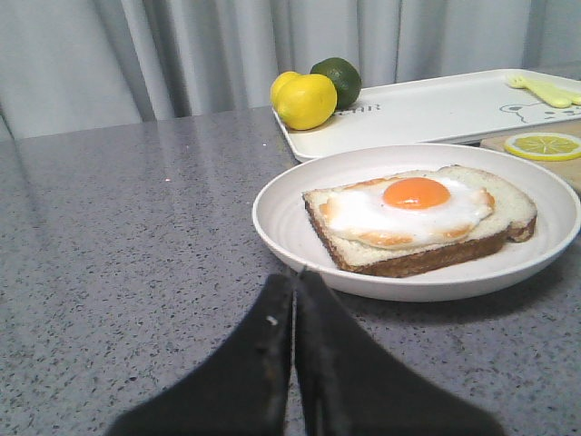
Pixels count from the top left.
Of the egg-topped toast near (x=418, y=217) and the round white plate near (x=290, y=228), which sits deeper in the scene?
round white plate
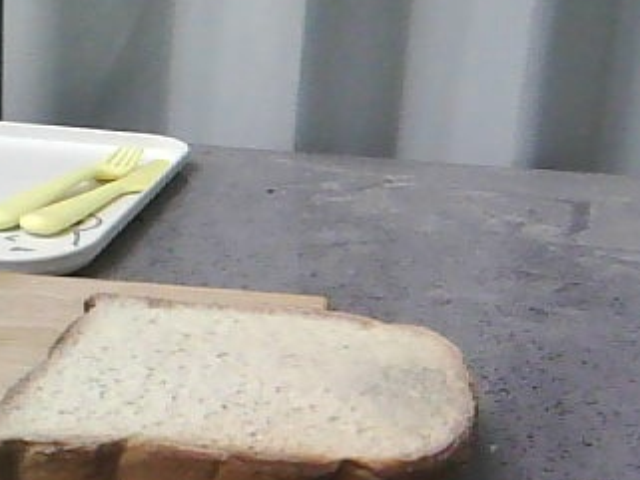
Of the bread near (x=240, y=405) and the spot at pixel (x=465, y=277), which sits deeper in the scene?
spot at pixel (x=465, y=277)
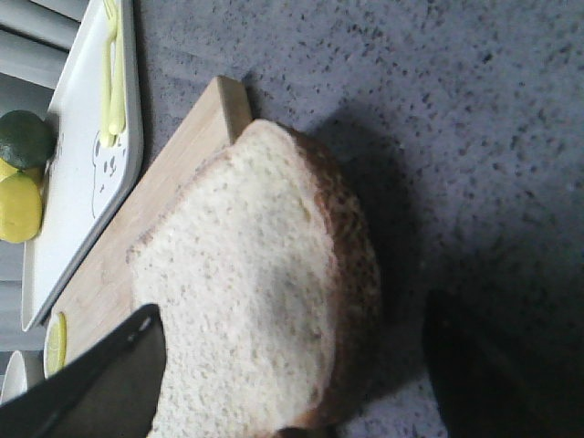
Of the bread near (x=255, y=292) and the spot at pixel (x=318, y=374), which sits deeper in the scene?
bread near (x=255, y=292)
